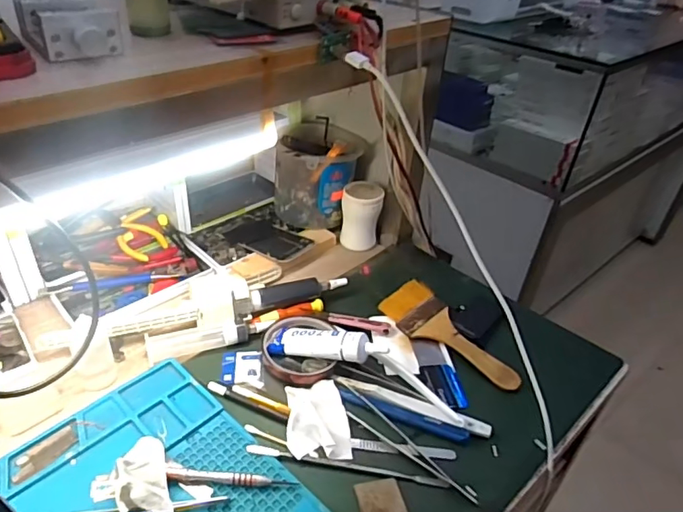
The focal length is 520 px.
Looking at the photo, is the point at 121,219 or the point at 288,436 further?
the point at 121,219

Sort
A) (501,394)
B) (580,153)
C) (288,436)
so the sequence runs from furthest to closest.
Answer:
(580,153) → (501,394) → (288,436)

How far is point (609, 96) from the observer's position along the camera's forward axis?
1159mm

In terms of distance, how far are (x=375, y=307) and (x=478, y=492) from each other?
0.239 metres

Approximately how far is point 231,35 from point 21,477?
414 mm

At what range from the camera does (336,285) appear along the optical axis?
2.013ft

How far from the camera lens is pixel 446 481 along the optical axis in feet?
1.441

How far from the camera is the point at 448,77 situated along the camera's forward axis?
1.383m

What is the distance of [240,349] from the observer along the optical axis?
1.796ft

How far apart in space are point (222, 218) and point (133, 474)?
0.415m

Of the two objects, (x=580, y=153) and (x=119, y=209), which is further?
(x=580, y=153)

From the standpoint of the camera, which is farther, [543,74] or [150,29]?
[543,74]

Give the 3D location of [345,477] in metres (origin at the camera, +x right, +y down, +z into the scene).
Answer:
(0.002, 0.187, 0.439)

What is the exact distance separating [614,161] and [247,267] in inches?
42.64

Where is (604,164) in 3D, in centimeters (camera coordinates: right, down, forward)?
(62.5, -22.1, 129.5)

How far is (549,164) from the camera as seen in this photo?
46.71 inches

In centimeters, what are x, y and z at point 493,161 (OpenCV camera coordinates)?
(36.5, -23.0, 128.4)

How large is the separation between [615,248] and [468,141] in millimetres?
1256

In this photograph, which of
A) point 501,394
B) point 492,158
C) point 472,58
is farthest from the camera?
point 472,58

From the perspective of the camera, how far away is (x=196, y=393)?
0.489 m

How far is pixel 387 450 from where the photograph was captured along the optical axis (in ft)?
1.517

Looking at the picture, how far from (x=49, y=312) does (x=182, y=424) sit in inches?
9.35

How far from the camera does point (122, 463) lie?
1.325ft
